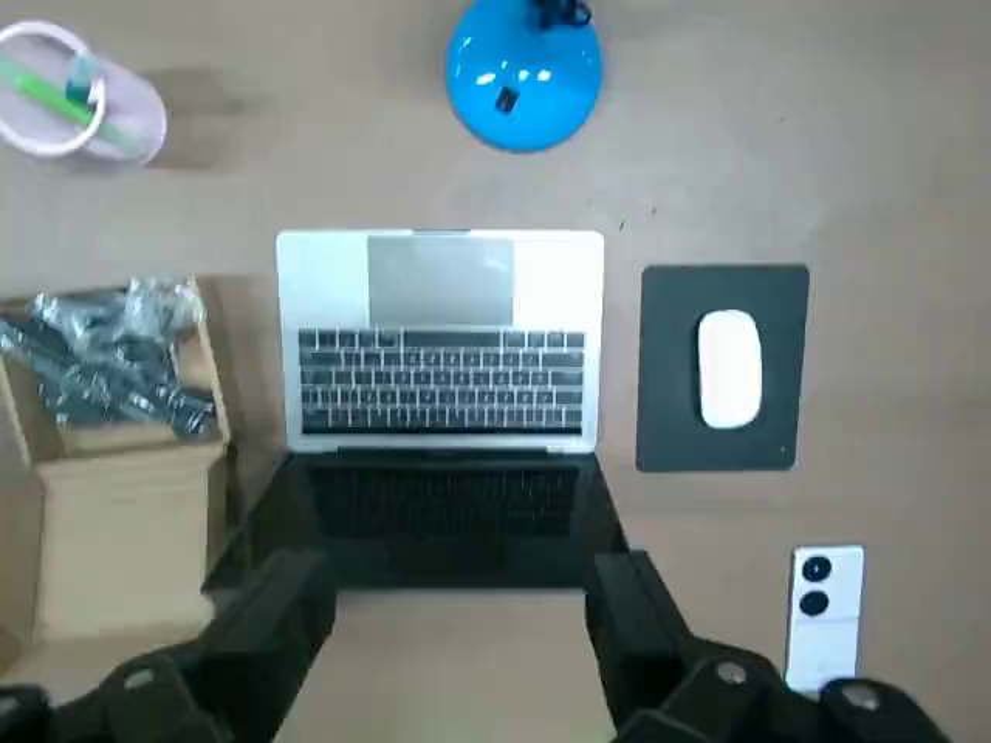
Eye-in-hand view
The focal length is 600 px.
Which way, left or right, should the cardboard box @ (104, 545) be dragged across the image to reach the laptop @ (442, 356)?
Right

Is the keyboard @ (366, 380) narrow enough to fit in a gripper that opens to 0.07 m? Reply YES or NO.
NO

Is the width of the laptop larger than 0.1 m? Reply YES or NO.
YES

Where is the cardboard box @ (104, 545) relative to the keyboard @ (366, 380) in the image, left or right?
Left

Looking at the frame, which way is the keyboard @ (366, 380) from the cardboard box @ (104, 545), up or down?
Up

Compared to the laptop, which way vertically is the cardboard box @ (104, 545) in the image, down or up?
Down

